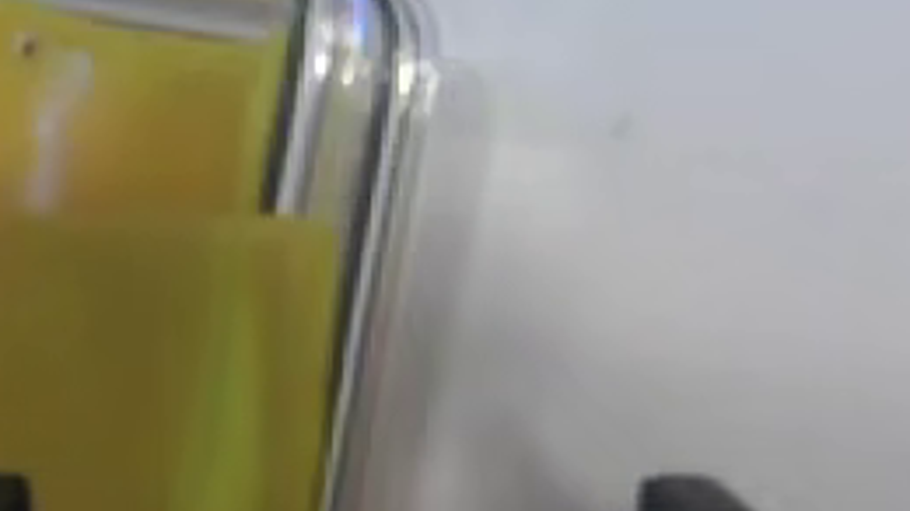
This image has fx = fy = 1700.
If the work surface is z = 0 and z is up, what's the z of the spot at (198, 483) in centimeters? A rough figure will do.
6 cm
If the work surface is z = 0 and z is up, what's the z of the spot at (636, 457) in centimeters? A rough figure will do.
0 cm
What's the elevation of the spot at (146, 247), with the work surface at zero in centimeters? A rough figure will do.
5 cm
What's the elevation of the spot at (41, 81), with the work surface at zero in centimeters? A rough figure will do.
4 cm
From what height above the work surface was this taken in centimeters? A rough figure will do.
19 cm
